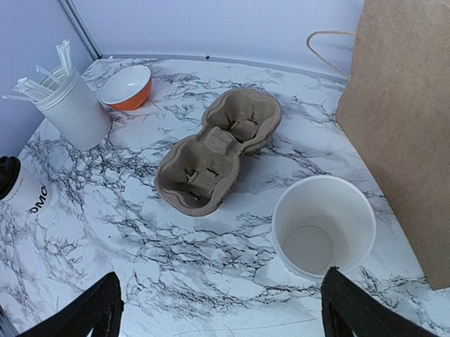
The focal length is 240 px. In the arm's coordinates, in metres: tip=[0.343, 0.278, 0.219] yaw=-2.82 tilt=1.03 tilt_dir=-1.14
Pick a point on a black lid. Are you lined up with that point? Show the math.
Black lid: at (10, 164)
Going straight down, the gripper lands at: (251, 298)
Offset right in the image ≈ -0.389 m
Offset up in the image ≈ 0.168 m
Image right, in the arm's axes = (cos(yaw), sin(yaw)) = (cos(-2.82), sin(-2.82)) = (-0.949, -0.316)
Image up, in the arm's axes = (-sin(yaw), cos(yaw)) = (0.316, -0.949)
Move = offset right × image right + offset up × image up = -0.389 × (-0.949, -0.316) + 0.168 × (0.316, -0.949) = (0.422, -0.037) m
Goal = tip + move = (0.343, 0.278) + (0.422, -0.037) = (0.765, 0.241) m
Length of the move = √(0.422² + (-0.037)²) = 0.424 m
Lined up (within 0.02 m)? 0.424 ≥ 0.02, so no
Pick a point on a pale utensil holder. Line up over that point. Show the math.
Pale utensil holder: at (72, 108)
Going straight down, the gripper lands at: (251, 298)
Offset right in the image ≈ -0.285 m
Offset up in the image ≈ 0.283 m
Image right, in the arm's axes = (cos(yaw), sin(yaw)) = (cos(-2.82), sin(-2.82)) = (-0.949, -0.316)
Image up, in the arm's axes = (-sin(yaw), cos(yaw)) = (0.316, -0.949)
Move = offset right × image right + offset up × image up = -0.285 × (-0.949, -0.316) + 0.283 × (0.316, -0.949) = (0.360, -0.179) m
Goal = tip + move = (0.343, 0.278) + (0.360, -0.179) = (0.703, 0.099) m
Length of the move = √(0.360² + (-0.179)²) = 0.402 m
Lined up before moving (within 0.02 m)? 0.402 ≥ 0.02, so no
